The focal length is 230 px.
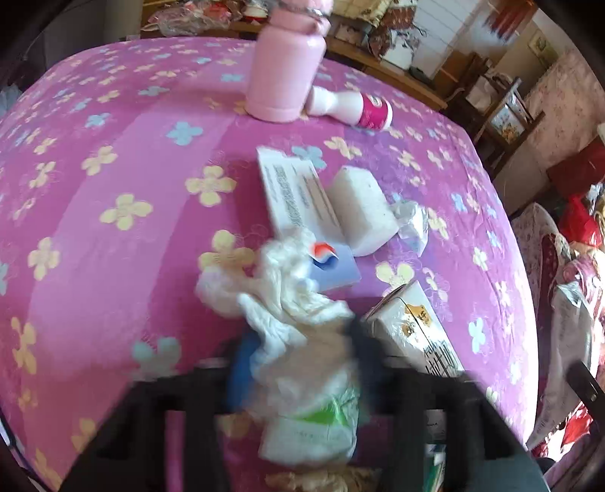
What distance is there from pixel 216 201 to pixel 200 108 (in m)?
0.146

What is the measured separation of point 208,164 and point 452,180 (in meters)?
0.360

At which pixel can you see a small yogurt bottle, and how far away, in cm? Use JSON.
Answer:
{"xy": [352, 108], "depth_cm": 23.5}

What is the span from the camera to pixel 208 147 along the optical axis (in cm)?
18.2

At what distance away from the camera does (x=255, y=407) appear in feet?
0.332

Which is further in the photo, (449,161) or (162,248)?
(449,161)

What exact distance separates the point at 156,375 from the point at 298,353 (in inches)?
3.32

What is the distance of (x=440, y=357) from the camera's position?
0.384 ft

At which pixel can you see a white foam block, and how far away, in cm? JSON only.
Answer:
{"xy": [359, 212], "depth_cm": 14.7}

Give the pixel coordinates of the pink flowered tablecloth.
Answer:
(114, 151)

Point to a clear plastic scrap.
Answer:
(414, 223)

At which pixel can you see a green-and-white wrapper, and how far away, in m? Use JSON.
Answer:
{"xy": [318, 424], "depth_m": 0.098}

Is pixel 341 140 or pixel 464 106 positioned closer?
pixel 341 140

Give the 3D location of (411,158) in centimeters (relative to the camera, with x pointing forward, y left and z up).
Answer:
(28.4, -15.7, 14.5)

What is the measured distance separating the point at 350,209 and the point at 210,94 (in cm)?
24.2

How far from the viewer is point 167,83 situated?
0.217 meters

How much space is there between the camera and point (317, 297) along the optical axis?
0.382ft

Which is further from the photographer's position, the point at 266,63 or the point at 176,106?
the point at 176,106

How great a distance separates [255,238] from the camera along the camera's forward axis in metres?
0.158

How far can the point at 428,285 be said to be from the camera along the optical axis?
18.9cm

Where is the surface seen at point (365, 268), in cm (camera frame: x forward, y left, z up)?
(17.5, -4.9, -0.7)

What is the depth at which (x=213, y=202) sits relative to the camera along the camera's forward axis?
160 millimetres

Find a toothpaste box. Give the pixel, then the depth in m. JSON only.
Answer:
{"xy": [299, 197], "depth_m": 0.159}
